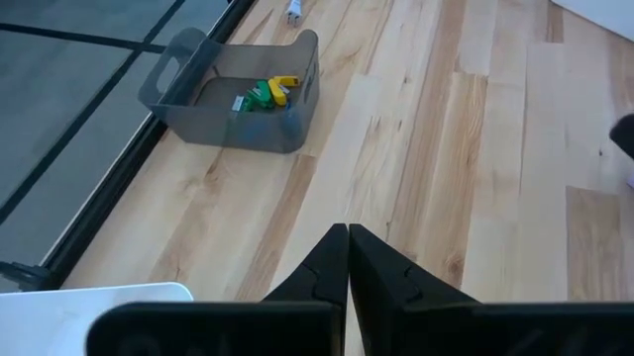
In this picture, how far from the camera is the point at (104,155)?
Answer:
approx. 159.2 cm
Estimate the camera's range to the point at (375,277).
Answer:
approx. 7.2 cm
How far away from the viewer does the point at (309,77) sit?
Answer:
approx. 37.4 cm
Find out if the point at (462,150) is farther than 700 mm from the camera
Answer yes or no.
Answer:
no
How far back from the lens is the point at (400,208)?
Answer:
approx. 34.4 cm
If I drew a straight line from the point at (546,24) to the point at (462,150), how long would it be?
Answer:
approx. 26.2 cm
